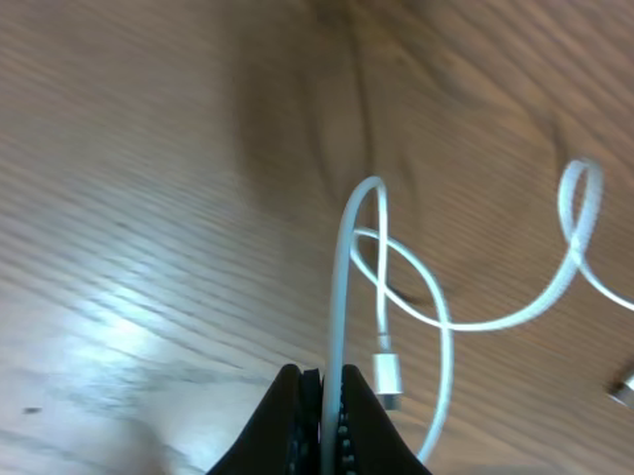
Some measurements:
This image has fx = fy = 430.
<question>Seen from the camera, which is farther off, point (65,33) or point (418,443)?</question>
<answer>point (418,443)</answer>
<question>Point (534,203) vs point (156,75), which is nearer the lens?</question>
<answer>point (156,75)</answer>
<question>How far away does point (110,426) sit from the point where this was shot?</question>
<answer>approx. 22.3 cm</answer>
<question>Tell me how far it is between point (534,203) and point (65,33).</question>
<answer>approx. 25.5 cm</answer>
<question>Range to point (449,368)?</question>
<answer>approx. 25.9 cm</answer>
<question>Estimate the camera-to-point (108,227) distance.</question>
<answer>approx. 20.5 cm</answer>
